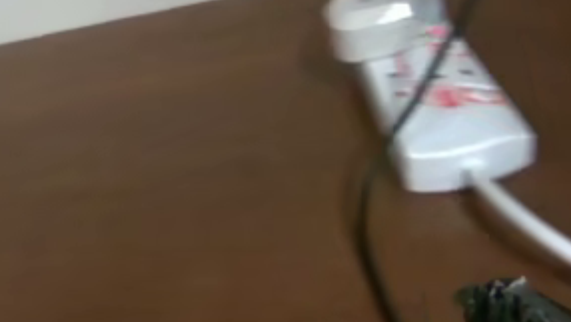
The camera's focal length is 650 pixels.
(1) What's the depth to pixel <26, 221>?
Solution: I'd estimate 38.3 cm.
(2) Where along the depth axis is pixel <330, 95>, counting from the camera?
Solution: It's roughly 44.2 cm from the lens.
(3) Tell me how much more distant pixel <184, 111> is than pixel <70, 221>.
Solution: Pixel <184, 111> sits 7.8 cm further back.
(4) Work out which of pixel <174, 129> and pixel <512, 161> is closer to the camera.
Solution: Closer: pixel <512, 161>
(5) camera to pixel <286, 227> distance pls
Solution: It's about 35.1 cm away.
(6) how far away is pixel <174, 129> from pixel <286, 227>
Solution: Roughly 12.8 cm.
